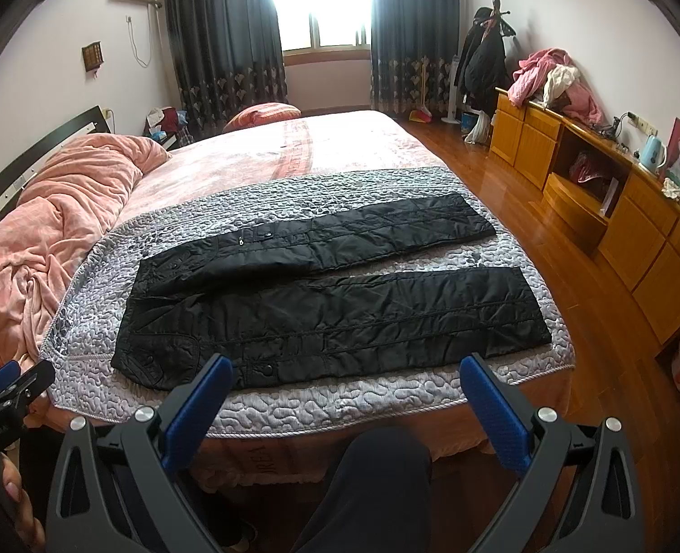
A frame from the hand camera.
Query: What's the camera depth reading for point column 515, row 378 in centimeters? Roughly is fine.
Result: 39 cm
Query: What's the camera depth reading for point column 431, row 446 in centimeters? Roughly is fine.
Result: 41 cm
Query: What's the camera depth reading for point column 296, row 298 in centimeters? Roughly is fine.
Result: 52 cm
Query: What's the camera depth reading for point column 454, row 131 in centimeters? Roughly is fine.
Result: 277 cm
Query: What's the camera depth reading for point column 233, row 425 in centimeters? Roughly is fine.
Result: 38 cm
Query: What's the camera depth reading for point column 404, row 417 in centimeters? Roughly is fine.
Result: 38 cm
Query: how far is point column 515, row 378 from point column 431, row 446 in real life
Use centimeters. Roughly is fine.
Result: 19 cm
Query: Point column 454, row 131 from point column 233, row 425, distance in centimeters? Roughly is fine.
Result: 347 cm
